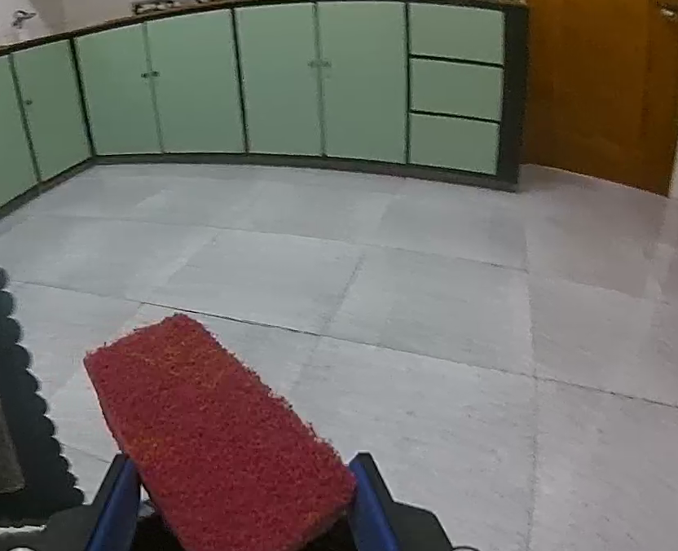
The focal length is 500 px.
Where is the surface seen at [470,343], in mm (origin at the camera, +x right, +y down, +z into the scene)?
(300, 145, 1097)

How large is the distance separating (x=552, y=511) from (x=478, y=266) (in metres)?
0.809

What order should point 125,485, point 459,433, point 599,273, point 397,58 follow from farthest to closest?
point 397,58, point 599,273, point 459,433, point 125,485

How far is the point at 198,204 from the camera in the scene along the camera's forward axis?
1813mm

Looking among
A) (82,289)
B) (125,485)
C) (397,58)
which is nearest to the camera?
(125,485)

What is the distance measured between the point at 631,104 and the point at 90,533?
8.704ft

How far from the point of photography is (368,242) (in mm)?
1518

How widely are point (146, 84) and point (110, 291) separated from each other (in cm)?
131.4

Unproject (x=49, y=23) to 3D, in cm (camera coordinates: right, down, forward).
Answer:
(-165.4, -163.3, 240.4)

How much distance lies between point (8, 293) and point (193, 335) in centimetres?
42.9

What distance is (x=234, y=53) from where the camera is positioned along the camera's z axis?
6.450 ft

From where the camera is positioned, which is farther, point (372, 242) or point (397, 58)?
point (397, 58)

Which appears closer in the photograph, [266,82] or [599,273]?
[599,273]

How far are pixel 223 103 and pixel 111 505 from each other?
87.56 inches

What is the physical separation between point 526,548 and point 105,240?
1.526 meters

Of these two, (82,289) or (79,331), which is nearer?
(79,331)

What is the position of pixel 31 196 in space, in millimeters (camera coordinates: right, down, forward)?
(-1432, -422, 2034)

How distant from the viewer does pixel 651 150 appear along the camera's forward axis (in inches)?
83.39

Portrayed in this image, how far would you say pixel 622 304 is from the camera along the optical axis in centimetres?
126.1

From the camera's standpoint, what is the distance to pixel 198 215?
5.672 feet

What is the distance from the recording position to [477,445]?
83.7 cm

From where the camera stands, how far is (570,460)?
800 millimetres

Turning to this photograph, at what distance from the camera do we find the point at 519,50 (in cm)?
166.9
